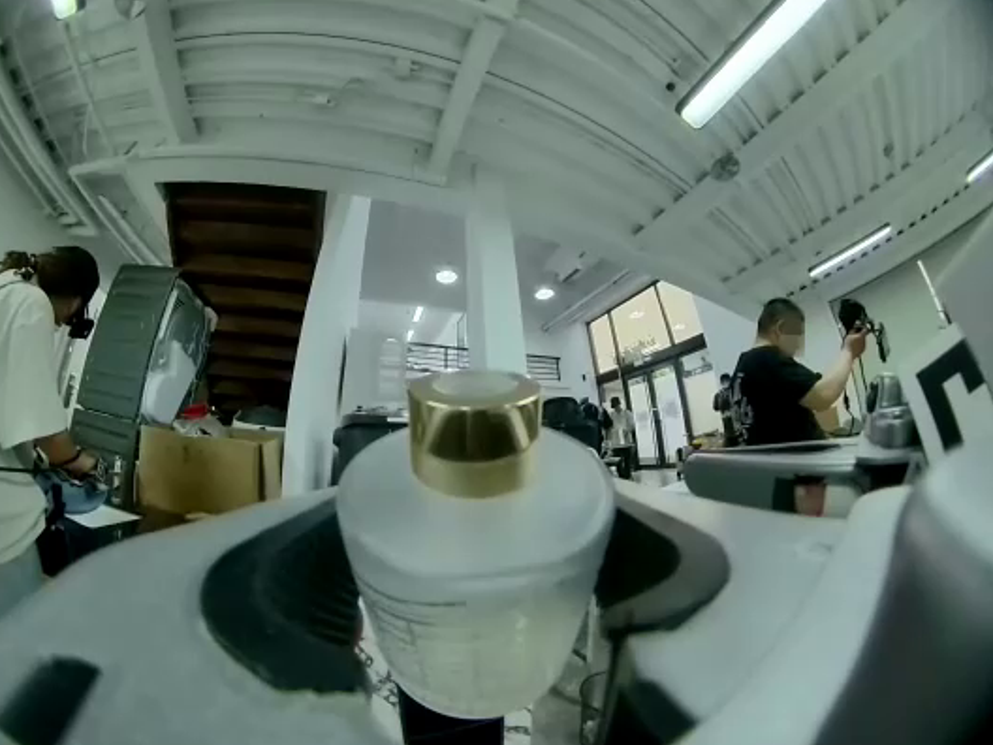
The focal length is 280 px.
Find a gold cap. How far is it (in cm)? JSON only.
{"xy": [472, 429], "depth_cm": 6.6}
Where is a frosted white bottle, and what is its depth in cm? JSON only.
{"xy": [472, 578], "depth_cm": 5.5}
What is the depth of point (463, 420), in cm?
6.6
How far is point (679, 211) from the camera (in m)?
1.83
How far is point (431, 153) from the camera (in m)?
1.51
